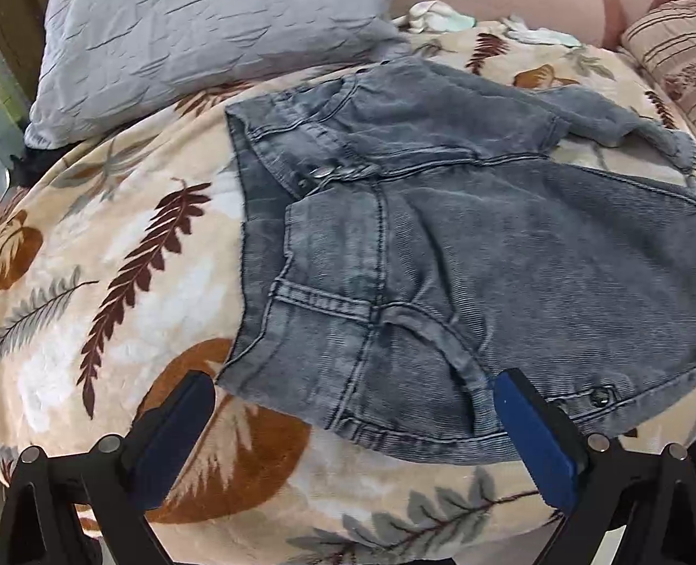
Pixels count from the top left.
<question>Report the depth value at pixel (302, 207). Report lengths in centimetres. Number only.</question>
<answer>21.9</answer>
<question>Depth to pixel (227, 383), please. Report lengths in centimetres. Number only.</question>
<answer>16.4</answer>
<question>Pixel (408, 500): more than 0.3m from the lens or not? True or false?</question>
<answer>false</answer>
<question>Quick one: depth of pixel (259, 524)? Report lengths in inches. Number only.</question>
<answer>6.0</answer>
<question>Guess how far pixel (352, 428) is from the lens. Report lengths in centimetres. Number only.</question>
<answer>16.0</answer>
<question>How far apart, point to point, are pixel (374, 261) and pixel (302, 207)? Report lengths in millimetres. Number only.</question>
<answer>63</answer>
